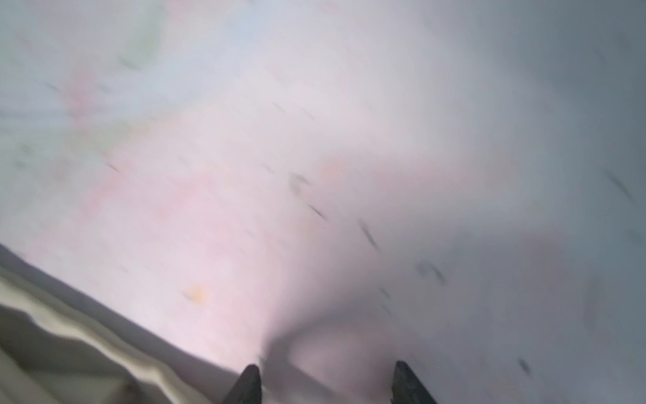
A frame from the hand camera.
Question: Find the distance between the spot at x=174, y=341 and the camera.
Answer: Maybe 0.099 m.

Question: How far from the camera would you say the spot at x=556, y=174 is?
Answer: Roughly 0.094 m.

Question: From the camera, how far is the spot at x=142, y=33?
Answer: It's roughly 0.107 m from the lens.

